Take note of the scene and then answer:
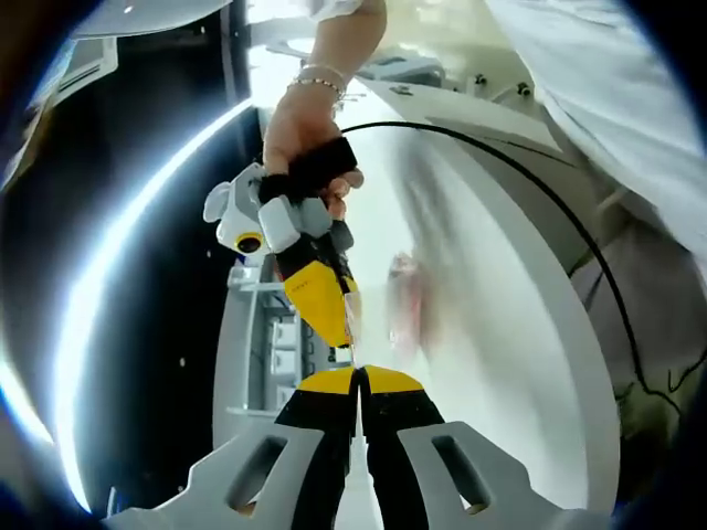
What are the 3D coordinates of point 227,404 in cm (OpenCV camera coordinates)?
(-182.0, 192.9, 245.1)

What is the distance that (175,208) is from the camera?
2.297 metres

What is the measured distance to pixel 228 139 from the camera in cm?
345.9

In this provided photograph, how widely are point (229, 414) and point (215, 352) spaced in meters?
0.974

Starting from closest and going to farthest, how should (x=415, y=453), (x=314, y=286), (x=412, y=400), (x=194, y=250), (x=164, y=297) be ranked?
(x=415, y=453) < (x=412, y=400) < (x=314, y=286) < (x=164, y=297) < (x=194, y=250)

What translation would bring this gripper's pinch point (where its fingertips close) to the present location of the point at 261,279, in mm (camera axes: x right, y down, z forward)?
(-1293, 141, 2819)

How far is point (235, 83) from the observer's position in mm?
2764

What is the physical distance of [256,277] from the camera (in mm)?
2889

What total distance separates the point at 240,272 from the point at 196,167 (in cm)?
178.0

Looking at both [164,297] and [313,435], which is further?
[164,297]

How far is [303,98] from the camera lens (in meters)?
0.167

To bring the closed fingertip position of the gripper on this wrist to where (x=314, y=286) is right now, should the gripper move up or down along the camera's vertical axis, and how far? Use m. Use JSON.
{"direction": "up", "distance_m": 0.037}

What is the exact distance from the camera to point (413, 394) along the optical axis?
0.079 metres

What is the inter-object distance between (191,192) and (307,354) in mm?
2874

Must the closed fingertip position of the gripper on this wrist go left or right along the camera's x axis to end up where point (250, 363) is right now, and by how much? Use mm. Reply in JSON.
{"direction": "left", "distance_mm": 1232}

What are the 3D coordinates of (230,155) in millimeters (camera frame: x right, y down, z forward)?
(-2420, -2090, 3599)

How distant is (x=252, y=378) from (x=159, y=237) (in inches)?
79.16

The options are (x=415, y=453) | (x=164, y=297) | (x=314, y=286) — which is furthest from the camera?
(x=164, y=297)

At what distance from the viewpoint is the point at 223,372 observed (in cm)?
271.9

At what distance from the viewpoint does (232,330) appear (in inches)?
123.44

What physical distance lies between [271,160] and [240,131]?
16.943 ft

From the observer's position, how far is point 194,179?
268.3cm

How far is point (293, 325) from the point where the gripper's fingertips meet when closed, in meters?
2.675

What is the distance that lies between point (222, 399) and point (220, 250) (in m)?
2.375

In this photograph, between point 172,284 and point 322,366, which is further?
point 322,366

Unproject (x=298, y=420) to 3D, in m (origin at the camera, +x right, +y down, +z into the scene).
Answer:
(-0.020, 0.051, 0.063)

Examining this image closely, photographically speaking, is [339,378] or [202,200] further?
[202,200]
